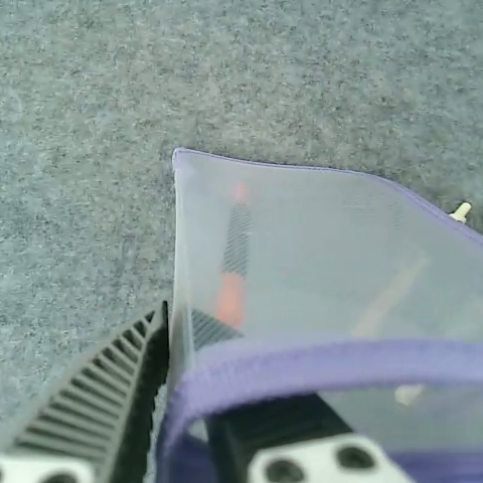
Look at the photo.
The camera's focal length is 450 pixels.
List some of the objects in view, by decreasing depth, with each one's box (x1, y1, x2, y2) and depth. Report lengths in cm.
- orange and gray pen: [216, 183, 251, 327]; 25.1 cm
- black object: [206, 393, 352, 483]; 8.1 cm

